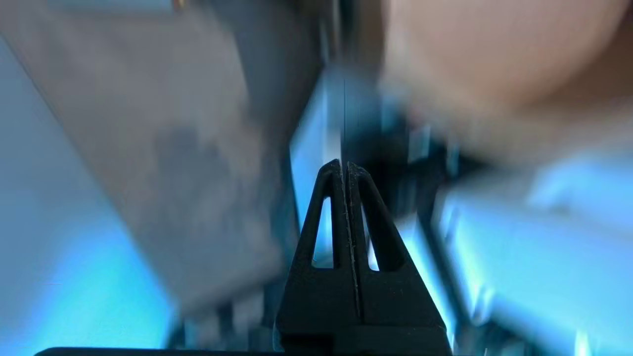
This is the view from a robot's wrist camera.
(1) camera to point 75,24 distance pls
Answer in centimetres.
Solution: 63.9
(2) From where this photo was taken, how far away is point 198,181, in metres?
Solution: 0.773
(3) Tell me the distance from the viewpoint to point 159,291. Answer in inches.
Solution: 33.4
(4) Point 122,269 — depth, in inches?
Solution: 30.2
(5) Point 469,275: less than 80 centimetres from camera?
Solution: Yes
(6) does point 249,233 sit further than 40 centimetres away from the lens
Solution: Yes
